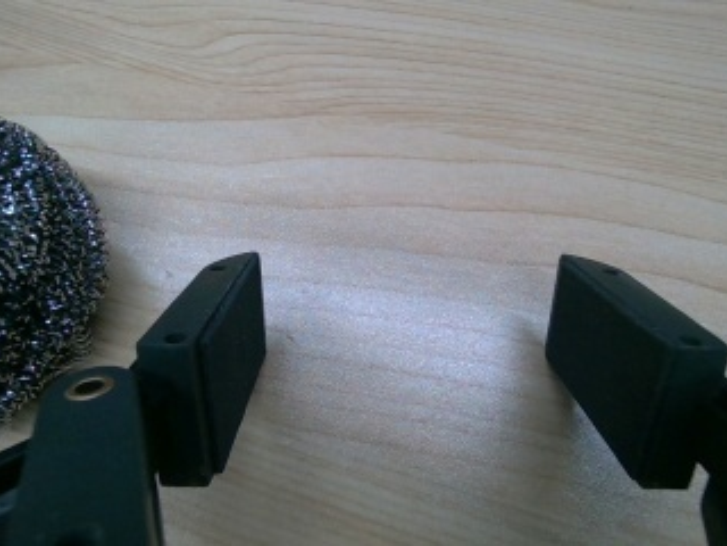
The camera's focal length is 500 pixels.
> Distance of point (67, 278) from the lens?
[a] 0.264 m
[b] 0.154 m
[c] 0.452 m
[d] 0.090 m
d
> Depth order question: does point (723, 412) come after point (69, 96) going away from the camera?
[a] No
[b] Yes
a
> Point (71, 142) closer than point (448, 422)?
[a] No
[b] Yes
a
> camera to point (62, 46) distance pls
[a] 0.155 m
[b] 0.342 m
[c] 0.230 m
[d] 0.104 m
a
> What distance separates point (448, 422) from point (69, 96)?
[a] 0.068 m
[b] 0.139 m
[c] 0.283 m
b
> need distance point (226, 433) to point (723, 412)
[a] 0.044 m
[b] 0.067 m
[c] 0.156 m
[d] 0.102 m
b
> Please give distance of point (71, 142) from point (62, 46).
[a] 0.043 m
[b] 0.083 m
a
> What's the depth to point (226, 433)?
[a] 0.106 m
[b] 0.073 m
b
